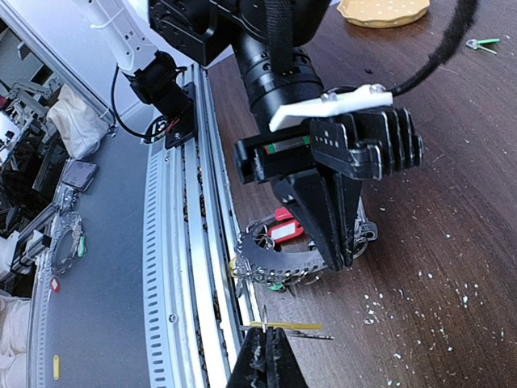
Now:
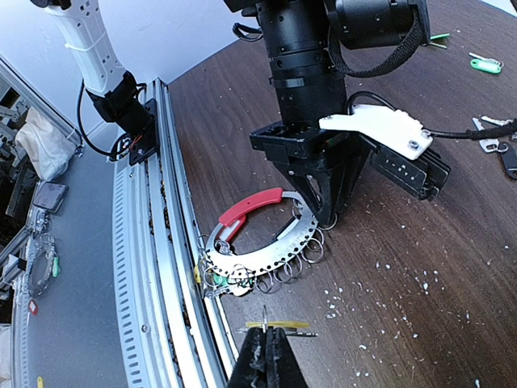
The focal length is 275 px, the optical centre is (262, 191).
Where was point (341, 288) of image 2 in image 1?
[381, 294]
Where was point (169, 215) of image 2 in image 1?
[205, 203]
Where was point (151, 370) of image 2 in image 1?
[175, 361]
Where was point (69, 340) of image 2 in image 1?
[90, 322]
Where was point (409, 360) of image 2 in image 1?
[441, 373]
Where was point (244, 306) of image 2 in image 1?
[280, 304]
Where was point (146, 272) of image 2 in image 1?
[178, 260]
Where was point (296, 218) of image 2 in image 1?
hidden
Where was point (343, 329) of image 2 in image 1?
[380, 336]
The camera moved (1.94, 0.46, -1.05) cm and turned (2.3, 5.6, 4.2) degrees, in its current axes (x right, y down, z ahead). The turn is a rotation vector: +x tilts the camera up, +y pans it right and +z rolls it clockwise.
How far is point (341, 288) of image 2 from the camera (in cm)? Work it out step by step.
In image 1: (381, 294)
Lens distortion: too large to triangulate
Estimated depth ~ 23.3 cm
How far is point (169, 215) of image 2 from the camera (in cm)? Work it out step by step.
In image 1: (205, 203)
Lens distortion: small
Corrected for the turn = (205, 203) rotated by (-2.3, -5.6, -4.2) degrees = (178, 220)
Disparity in x = 178 - 169 = 9 px, too small to triangulate
Estimated depth ~ 37.0 cm
